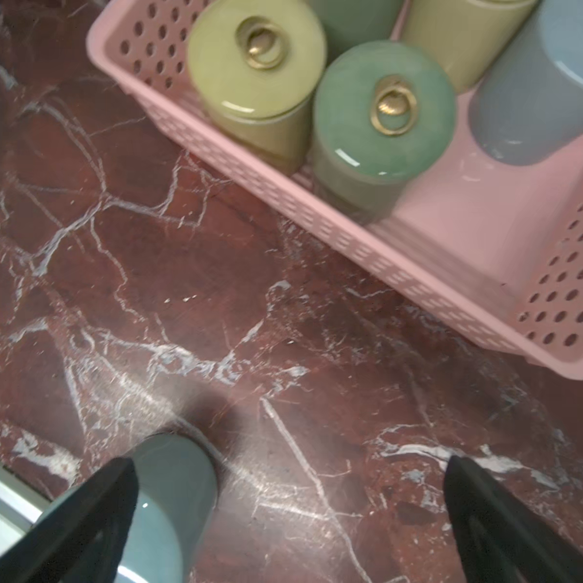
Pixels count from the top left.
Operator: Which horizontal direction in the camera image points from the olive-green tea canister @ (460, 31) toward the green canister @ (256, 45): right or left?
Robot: left
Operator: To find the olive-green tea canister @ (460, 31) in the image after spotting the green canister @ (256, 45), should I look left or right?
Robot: right
